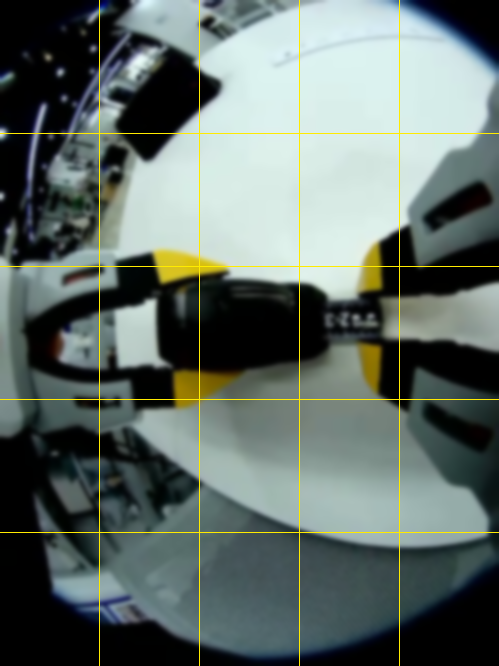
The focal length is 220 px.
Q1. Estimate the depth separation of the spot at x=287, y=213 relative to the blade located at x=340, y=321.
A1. 1.3 in.

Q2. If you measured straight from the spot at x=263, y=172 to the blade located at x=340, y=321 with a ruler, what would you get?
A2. 5.9 in.

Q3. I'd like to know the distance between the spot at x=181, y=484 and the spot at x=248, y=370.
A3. 54.5 in.

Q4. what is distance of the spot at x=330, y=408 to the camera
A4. 5.5 in.

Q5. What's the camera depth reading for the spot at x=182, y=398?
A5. 4.2 in.

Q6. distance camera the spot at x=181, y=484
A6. 41.8 in.

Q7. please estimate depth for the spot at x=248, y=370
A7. 7.2 in.

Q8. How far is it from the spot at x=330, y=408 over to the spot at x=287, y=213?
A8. 5.8 in.

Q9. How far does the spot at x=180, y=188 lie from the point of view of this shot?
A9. 9.8 in.

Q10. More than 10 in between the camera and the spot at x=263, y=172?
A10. No.

